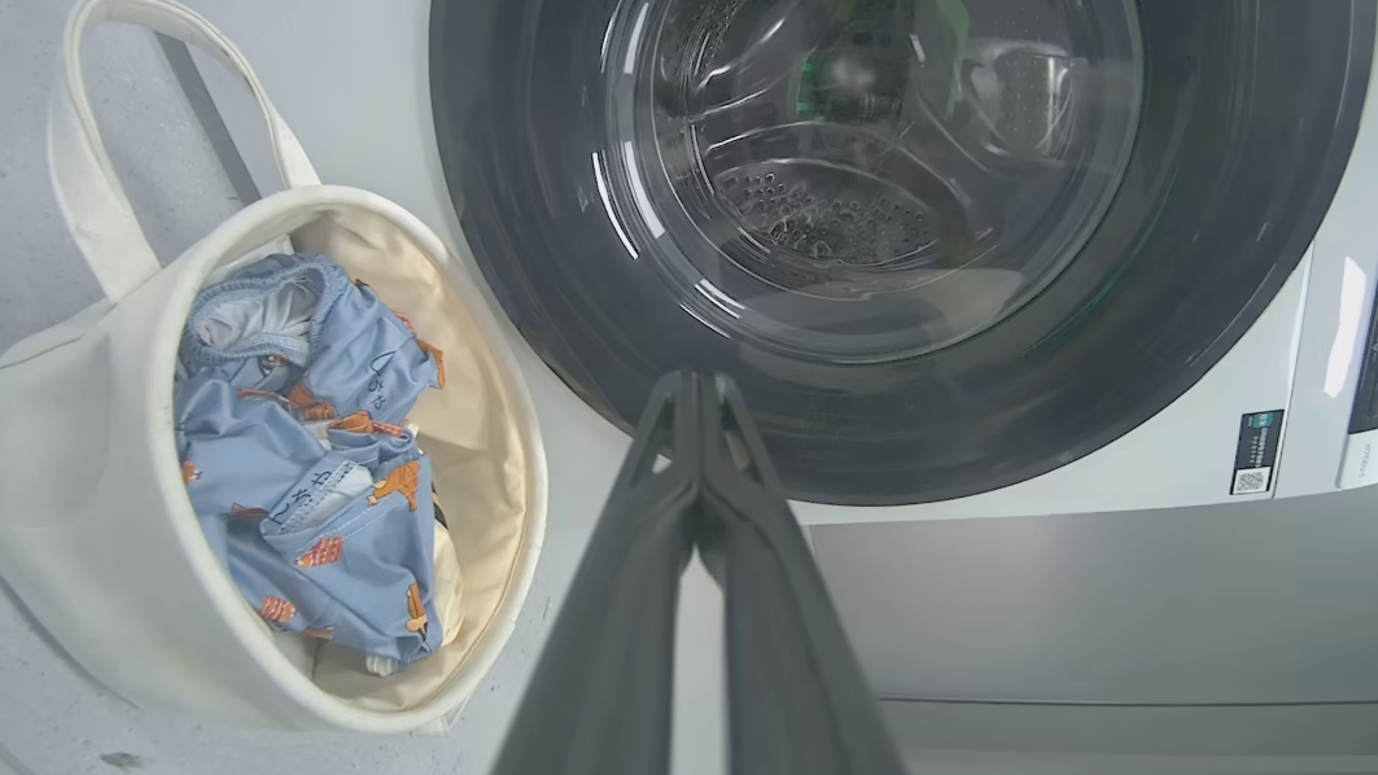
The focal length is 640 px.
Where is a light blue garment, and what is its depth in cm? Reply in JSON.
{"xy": [306, 489], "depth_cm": 30.6}
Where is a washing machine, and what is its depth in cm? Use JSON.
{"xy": [1020, 156], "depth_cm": 36.3}
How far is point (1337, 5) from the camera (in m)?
0.243
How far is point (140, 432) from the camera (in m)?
0.228
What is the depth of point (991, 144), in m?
0.366
